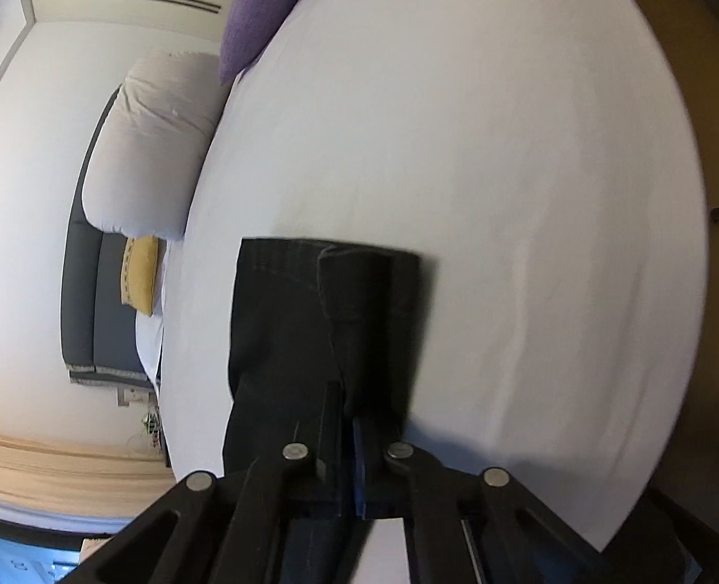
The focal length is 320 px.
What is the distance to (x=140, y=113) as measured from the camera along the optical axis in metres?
0.658

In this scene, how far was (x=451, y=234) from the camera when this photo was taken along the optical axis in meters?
0.134

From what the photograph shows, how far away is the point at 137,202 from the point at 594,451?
3.329 feet

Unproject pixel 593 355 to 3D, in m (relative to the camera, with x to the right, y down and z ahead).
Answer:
(0.077, 0.020, 0.081)

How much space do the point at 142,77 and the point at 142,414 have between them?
82.80 inches

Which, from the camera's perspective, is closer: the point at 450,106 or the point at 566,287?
the point at 566,287

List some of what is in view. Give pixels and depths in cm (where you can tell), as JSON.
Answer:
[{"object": "grey headboard", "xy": [87, 301], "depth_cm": 139.9}, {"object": "yellow cushion", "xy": [140, 275], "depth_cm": 123.0}, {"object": "purple cushion", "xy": [261, 9]}, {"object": "white pillow", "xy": [153, 148], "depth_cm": 70.4}]

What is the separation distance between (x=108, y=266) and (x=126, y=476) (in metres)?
1.334

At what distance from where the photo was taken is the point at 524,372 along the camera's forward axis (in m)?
0.100

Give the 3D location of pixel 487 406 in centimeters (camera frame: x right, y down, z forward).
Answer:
(4.9, 4.3, 10.8)

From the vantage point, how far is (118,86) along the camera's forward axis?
4.393ft

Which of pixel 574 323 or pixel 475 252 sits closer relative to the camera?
pixel 574 323

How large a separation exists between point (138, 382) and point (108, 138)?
1.606 m

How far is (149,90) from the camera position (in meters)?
0.652

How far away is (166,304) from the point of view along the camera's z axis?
113.9 centimetres

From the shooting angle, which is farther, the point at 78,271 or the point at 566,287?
the point at 78,271

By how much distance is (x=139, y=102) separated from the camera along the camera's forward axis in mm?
647

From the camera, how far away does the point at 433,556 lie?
4.0 cm
